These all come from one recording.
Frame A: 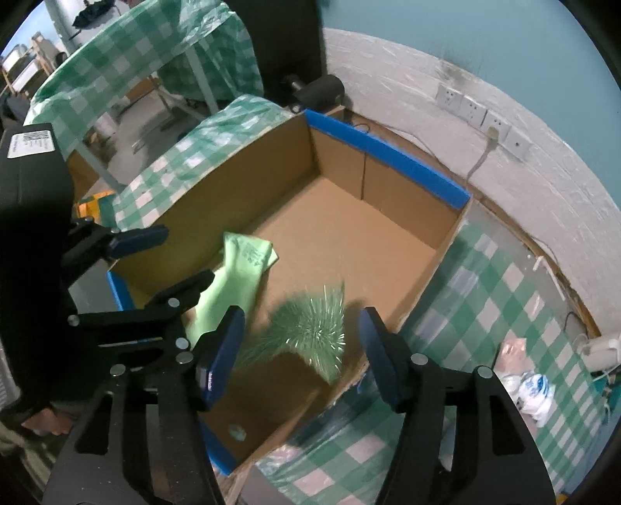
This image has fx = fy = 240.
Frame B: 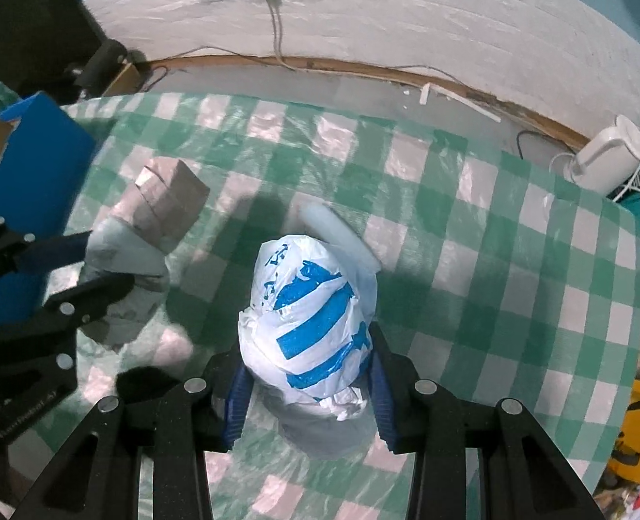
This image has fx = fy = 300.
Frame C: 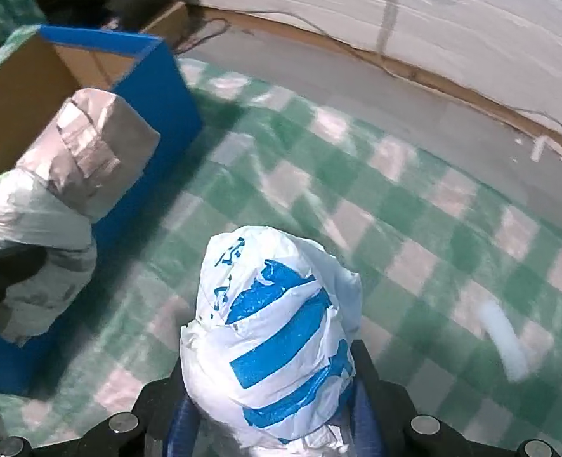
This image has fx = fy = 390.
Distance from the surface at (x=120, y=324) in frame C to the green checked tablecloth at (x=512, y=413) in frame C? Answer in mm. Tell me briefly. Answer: I get 307 mm.
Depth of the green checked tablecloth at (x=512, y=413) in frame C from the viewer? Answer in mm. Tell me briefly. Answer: I'd say 232 mm.
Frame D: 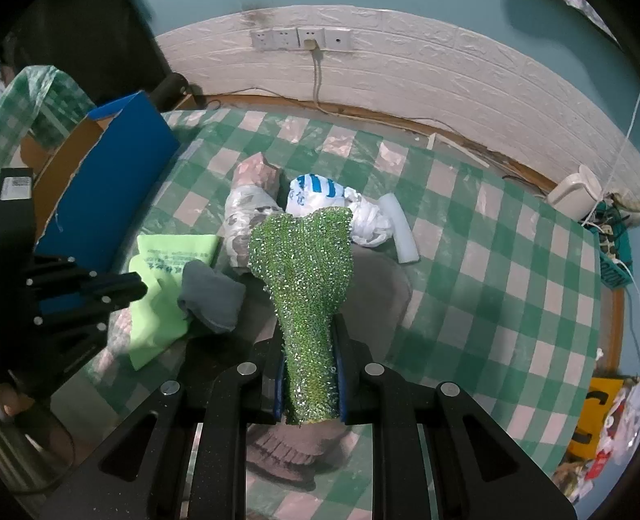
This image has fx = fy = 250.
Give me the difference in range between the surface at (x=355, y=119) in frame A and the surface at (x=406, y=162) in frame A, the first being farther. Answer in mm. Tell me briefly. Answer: Looks like 701 mm.
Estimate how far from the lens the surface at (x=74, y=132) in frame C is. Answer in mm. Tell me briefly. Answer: It's roughly 145 mm from the lens.
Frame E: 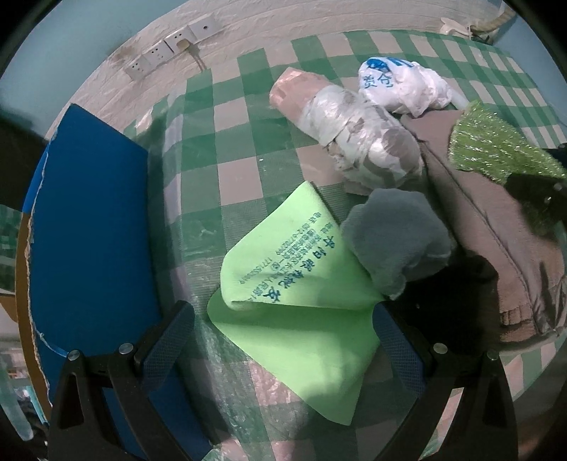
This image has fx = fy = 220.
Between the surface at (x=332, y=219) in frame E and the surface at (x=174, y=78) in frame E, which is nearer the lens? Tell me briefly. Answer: The surface at (x=332, y=219) in frame E is closest.
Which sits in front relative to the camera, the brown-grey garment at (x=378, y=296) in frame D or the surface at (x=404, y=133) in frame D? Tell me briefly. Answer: The brown-grey garment at (x=378, y=296) in frame D, by the look of it.
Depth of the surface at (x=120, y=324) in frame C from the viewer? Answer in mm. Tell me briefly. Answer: Looks like 274 mm.
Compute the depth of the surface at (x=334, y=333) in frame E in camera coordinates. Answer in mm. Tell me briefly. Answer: I'd say 116 mm.
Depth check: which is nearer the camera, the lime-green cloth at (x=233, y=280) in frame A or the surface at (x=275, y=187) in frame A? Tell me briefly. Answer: The closer one is the lime-green cloth at (x=233, y=280) in frame A.
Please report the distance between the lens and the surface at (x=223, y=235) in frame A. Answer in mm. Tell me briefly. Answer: I'd say 299 mm.
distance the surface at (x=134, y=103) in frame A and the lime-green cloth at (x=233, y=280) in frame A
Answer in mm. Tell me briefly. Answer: Just about 2573 mm.
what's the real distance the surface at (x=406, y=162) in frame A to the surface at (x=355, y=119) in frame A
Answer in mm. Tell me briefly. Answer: Somewhere around 863 mm.
